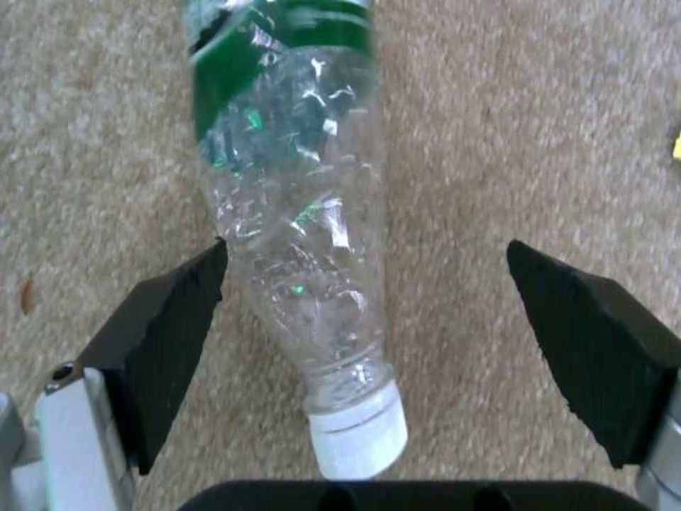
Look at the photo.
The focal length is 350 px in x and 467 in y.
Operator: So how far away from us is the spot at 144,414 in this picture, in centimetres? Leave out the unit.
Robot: 7
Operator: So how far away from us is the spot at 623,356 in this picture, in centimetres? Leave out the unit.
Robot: 8
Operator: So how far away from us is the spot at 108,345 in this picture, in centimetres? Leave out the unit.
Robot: 7
